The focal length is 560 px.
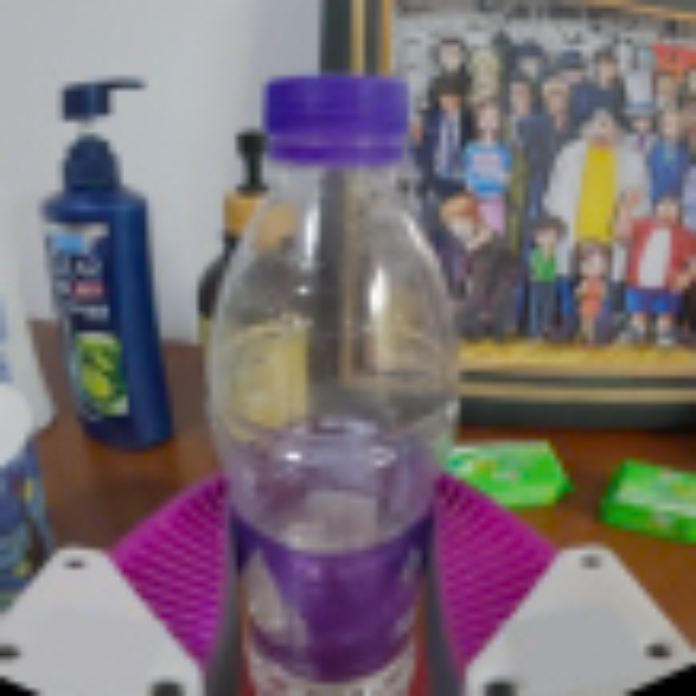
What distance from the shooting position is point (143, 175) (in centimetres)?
44.8

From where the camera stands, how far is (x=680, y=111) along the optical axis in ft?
1.029

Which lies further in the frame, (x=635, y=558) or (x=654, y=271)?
(x=654, y=271)

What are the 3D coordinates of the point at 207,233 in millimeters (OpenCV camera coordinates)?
(-122, -97, 465)

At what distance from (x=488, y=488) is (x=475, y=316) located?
0.402 feet

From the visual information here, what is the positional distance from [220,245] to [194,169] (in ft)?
0.230

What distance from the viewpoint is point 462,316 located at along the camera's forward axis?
38.0cm

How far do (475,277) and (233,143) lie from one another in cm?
22.5

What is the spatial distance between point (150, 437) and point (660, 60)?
440mm

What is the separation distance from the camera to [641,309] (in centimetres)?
35.8

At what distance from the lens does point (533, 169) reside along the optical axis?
0.344 metres

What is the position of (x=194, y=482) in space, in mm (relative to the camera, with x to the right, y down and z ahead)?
(-95, 87, 338)

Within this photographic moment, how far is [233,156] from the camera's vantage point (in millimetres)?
434

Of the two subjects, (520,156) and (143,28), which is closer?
(520,156)

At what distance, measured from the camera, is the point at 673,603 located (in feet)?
0.773

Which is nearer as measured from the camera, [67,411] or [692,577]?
[692,577]

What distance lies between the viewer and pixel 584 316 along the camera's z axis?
367 mm

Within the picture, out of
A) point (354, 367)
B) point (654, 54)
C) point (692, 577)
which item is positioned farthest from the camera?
point (654, 54)

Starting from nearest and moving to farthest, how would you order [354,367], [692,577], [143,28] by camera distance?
[354,367] < [692,577] < [143,28]

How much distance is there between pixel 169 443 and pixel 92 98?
232 millimetres

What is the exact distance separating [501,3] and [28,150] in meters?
0.439

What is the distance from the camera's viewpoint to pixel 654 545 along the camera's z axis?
27.7 cm

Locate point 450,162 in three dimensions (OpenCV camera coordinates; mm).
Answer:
(69, -121, 351)
